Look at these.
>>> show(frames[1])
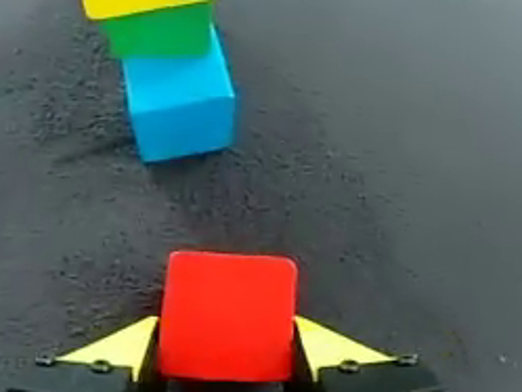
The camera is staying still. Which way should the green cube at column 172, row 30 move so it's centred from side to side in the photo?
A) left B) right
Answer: B)
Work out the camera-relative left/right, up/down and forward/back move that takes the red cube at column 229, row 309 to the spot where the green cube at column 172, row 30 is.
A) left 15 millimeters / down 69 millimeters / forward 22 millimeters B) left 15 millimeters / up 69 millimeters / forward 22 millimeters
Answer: B)
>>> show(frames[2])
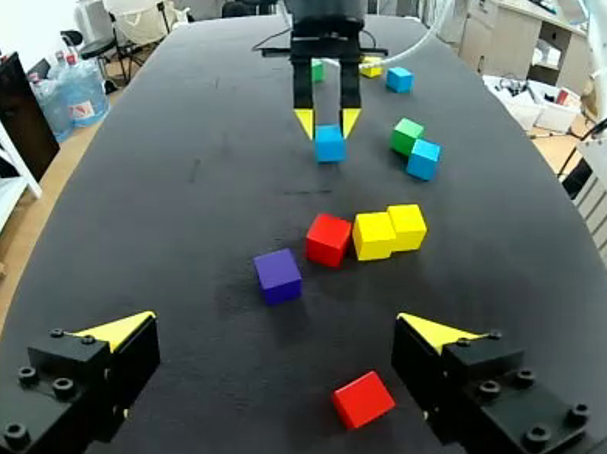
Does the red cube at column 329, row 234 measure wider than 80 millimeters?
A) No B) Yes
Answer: A)
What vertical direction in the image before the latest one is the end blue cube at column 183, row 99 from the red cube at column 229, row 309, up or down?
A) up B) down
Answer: A)
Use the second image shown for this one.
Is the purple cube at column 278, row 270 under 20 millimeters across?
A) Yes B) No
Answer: B)
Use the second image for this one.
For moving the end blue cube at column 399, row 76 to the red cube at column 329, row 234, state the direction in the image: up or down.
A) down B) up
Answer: A)
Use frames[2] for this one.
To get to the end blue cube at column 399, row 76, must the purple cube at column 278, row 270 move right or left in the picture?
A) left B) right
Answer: B)
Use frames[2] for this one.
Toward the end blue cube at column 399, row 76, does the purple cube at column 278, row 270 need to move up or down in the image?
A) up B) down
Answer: A)
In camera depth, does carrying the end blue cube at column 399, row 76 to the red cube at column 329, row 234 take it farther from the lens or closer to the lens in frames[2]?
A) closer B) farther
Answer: A)
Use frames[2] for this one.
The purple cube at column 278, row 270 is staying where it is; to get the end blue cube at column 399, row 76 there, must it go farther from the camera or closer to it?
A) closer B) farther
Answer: A)
